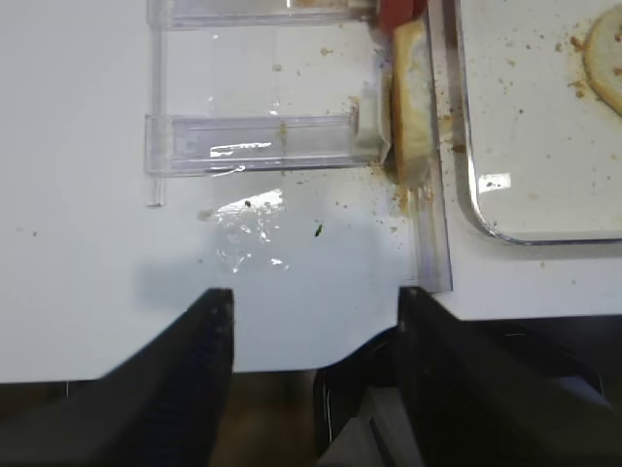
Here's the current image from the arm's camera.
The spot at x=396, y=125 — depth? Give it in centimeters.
The depth is 25.2 centimeters.
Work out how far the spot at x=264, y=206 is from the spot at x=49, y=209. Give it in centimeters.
Best guess: 13.5 centimeters.
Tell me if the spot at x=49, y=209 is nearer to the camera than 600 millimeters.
yes
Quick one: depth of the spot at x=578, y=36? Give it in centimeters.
Around 31.9 centimeters.
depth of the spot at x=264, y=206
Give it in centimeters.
The spot at x=264, y=206 sits about 30.3 centimeters away.
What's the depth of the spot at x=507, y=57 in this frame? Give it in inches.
Its depth is about 12.5 inches.
